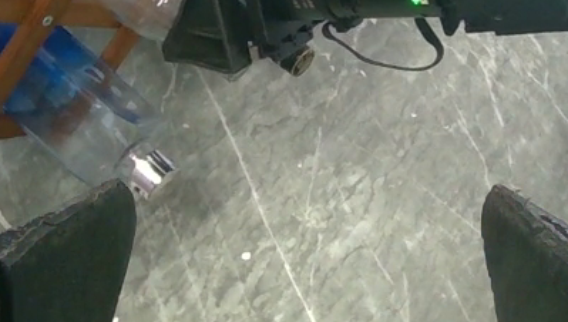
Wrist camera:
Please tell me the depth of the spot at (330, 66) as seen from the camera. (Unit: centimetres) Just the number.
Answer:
62.0
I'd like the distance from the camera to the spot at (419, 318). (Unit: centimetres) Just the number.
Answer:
51.8
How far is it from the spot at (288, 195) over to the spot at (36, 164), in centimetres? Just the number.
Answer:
21.0
